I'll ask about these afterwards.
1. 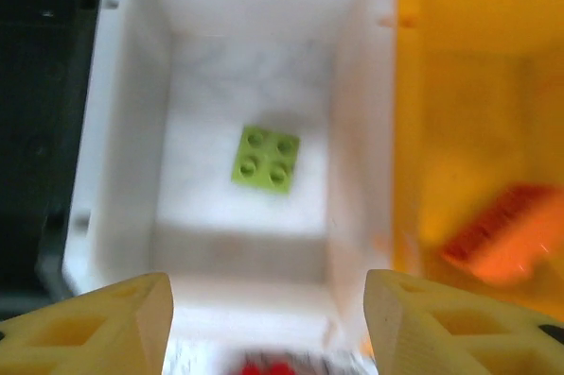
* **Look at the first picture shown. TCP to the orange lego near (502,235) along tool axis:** 3.1 inches
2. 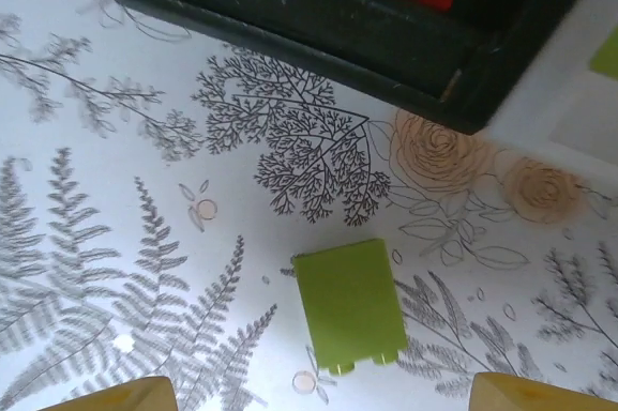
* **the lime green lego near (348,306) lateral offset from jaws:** Right: 0.4 inches
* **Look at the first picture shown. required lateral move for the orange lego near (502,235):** Right
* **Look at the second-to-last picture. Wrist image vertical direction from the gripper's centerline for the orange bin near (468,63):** Up
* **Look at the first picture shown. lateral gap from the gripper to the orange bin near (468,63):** Right: 5.0 inches
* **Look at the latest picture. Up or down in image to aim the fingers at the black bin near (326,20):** Up
